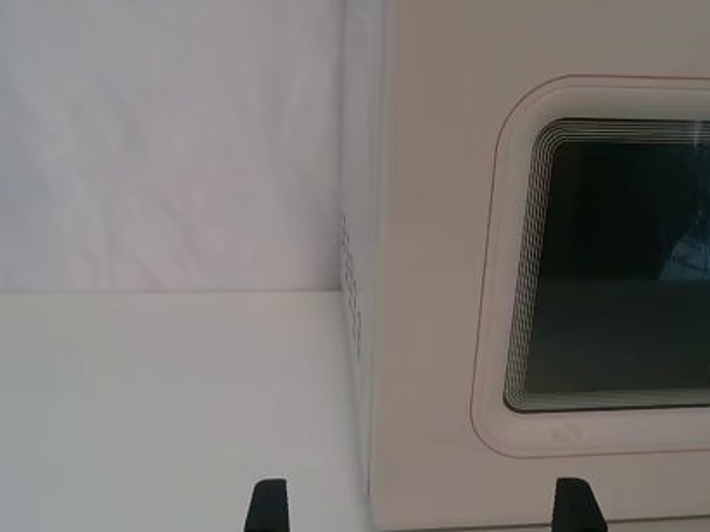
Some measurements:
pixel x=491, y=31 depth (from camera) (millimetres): 219
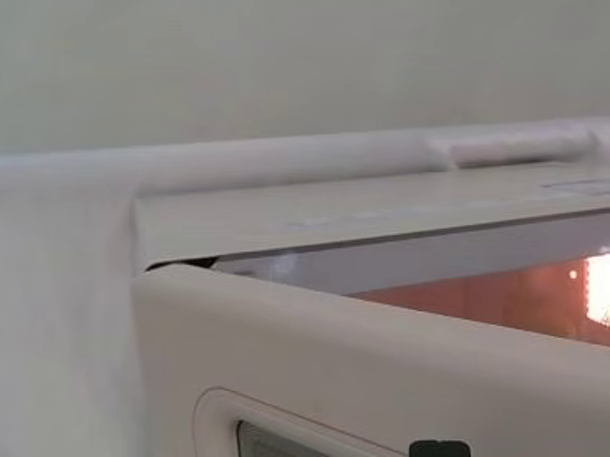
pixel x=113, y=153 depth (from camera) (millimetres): 575
